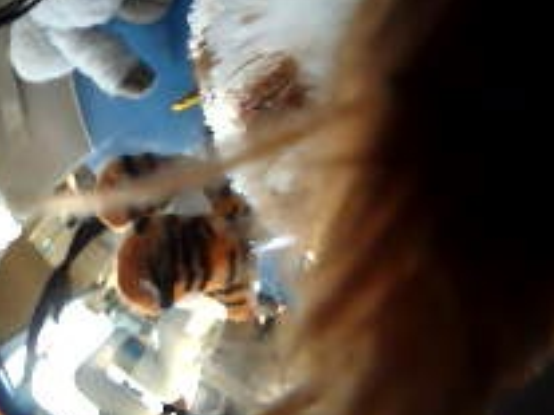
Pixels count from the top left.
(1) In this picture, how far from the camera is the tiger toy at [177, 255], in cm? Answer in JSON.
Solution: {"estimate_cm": 7.6}
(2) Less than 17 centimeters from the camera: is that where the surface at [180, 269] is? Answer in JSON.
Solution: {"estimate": true}
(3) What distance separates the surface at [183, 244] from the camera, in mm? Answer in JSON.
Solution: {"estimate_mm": 79}
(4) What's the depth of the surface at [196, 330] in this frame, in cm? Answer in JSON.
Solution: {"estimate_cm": 35.9}
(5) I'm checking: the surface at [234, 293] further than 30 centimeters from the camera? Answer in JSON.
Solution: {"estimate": false}
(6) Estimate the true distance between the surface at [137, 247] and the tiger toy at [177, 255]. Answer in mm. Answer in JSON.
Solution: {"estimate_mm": 15}
